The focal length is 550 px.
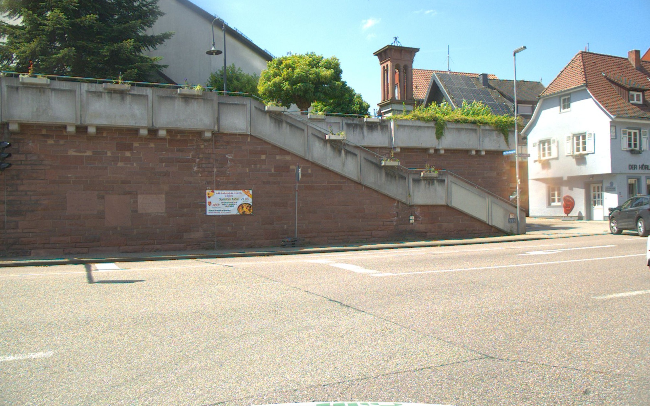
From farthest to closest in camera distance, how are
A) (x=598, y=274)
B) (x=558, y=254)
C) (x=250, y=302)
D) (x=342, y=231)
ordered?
(x=342, y=231) → (x=558, y=254) → (x=598, y=274) → (x=250, y=302)

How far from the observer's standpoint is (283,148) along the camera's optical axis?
68.5ft

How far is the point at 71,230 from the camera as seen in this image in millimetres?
17843

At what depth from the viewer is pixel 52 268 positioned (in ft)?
47.1

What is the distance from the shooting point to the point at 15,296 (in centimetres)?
877

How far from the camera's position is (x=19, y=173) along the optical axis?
1720 cm

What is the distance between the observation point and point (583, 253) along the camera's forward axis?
14745 millimetres

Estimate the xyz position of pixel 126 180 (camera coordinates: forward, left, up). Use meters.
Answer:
(18.63, 6.94, 0.63)

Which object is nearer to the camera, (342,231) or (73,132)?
(73,132)

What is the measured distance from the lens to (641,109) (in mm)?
32514

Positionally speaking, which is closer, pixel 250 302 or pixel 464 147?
pixel 250 302

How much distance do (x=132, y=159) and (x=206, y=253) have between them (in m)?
4.08

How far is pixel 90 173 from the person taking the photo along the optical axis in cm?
1815

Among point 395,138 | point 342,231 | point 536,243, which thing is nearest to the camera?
point 536,243

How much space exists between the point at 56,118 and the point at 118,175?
2.57m

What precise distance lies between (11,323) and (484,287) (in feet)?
23.4

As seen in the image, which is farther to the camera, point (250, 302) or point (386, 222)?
point (386, 222)

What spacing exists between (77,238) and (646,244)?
53.0ft

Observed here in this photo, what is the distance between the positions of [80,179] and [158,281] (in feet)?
30.3

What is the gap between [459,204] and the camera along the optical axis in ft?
79.1

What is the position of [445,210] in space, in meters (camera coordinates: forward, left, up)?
(24.02, -5.04, -0.44)

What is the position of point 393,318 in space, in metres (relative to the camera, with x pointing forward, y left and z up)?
(7.06, -0.82, -1.46)

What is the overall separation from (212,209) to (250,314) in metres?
12.9
